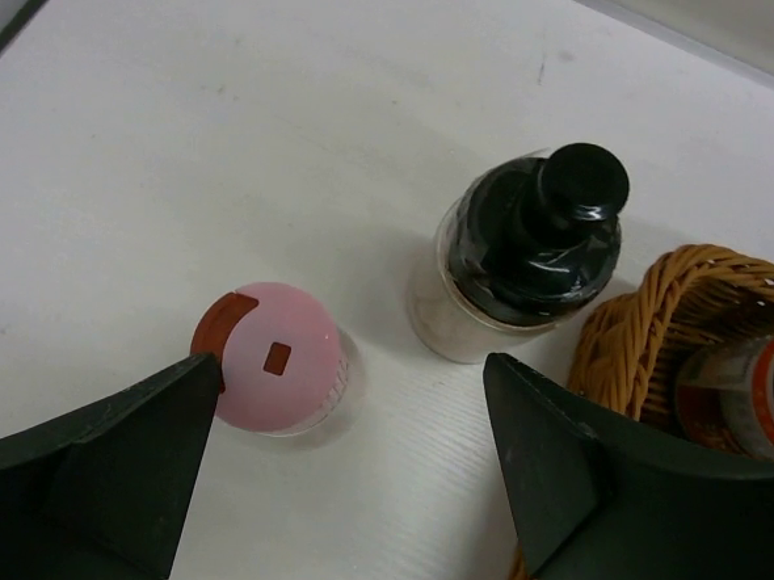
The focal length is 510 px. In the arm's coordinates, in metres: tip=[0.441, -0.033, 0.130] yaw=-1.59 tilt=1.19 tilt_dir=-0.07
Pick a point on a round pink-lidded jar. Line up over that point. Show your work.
Round pink-lidded jar: at (274, 340)
Going straight down, the gripper lands at: (347, 371)
Error right in the picture: about -0.022 m
Error up in the picture: about 0.010 m
Picture right, in the arm's axes = (cos(yaw), sin(yaw)) = (cos(-1.59), sin(-1.59)) = (-0.019, -1.000)
Picture up, in the arm's axes = (-sin(yaw), cos(yaw)) = (1.000, -0.019)
Move = error right * picture right + error up * picture up = -0.022 * (-0.019, -1.000) + 0.010 * (1.000, -0.019) = (0.010, 0.022) m
New position = tip + move = (0.441, -0.033) + (0.010, 0.022) = (0.451, -0.011) m
Length of the move = sqrt(0.010^2 + 0.022^2) = 0.024 m
Lined up already (within 0.02 m)? 0.024 >= 0.02, so no
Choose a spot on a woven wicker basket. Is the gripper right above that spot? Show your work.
Woven wicker basket: at (706, 294)
Going straight down, the gripper lands at: (347, 371)
Error right in the picture: about 0.176 m
Error up in the picture: about 0.049 m
Picture right, in the arm's axes = (cos(yaw), sin(yaw)) = (cos(-1.59), sin(-1.59)) = (-0.019, -1.000)
Picture up, in the arm's axes = (-sin(yaw), cos(yaw)) = (1.000, -0.019)
Move = error right * picture right + error up * picture up = 0.176 * (-0.019, -1.000) + 0.049 * (1.000, -0.019) = (0.046, -0.177) m
New position = tip + move = (0.441, -0.033) + (0.046, -0.177) = (0.487, -0.210) m
Length of the move = sqrt(0.046^2 + (-0.177)^2) = 0.183 m
Lined up (within 0.02 m)? 0.183 >= 0.02, so no
